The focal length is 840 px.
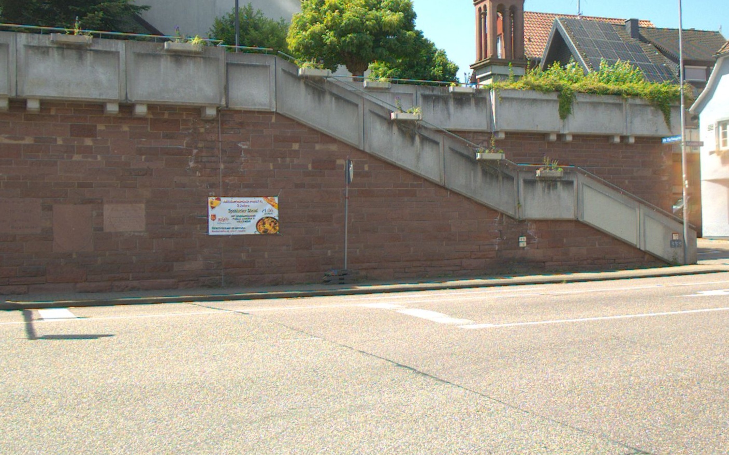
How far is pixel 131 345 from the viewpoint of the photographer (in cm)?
997

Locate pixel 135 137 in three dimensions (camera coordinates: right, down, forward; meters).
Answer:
(-5.20, -1.96, 19.24)

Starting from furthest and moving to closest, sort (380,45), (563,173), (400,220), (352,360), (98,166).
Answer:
(380,45)
(563,173)
(400,220)
(98,166)
(352,360)

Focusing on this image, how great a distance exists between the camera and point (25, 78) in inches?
702

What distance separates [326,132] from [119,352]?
1226 centimetres

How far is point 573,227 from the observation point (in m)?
23.8

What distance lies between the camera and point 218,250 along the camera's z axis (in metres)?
20.0

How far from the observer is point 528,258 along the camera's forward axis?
914 inches

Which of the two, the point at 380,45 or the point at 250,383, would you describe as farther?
the point at 380,45

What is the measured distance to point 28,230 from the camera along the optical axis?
18397 mm

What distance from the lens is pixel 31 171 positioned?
18432 mm

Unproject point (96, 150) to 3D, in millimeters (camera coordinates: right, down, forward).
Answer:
(-5997, -1653, 18929)

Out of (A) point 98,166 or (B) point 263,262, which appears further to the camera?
(B) point 263,262

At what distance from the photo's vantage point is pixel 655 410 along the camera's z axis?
6.27m

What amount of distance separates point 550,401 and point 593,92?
21.8m

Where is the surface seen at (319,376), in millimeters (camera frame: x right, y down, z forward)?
(-412, 1322, 7802)

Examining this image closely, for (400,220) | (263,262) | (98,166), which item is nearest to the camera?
(98,166)

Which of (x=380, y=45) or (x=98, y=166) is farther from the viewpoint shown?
(x=380, y=45)

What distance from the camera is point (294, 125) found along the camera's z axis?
2070cm

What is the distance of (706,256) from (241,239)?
16142mm

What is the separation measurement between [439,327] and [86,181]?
10905mm

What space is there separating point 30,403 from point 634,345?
6.24 metres

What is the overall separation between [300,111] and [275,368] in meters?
13.0
